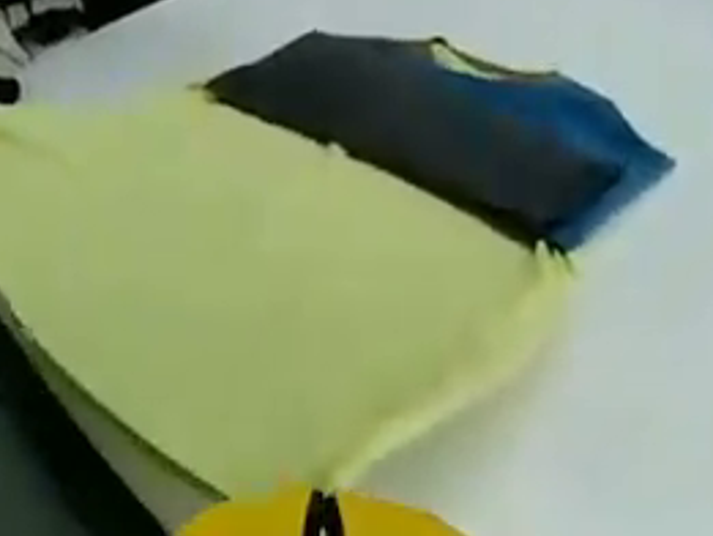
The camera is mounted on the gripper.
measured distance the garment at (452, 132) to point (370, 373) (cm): 20
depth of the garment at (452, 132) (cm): 38
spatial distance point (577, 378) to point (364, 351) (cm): 10
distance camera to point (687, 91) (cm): 44
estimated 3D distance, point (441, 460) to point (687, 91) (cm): 41
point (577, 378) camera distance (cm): 26
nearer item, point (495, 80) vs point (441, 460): point (441, 460)
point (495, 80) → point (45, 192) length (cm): 33
